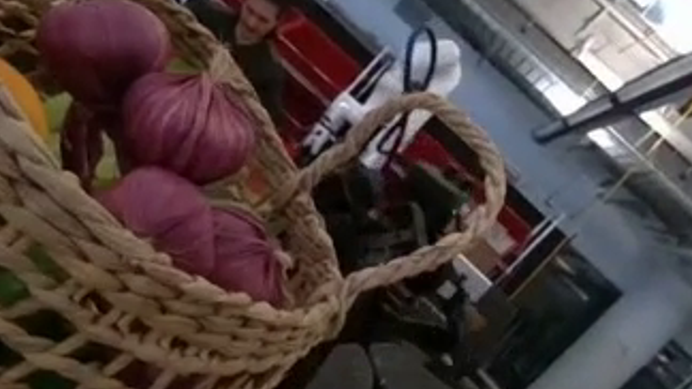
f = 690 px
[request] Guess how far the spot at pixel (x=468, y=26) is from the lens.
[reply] Roughly 543.0 cm.
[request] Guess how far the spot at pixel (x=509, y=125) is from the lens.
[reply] Roughly 556.6 cm.
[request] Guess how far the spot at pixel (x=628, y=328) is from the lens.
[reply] Roughly 546.3 cm.
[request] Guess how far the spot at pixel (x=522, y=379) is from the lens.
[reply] Roughly 549.7 cm.
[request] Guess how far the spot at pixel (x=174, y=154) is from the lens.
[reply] Roughly 25.5 cm.
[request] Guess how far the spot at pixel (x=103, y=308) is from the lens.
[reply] Roughly 22.6 cm.
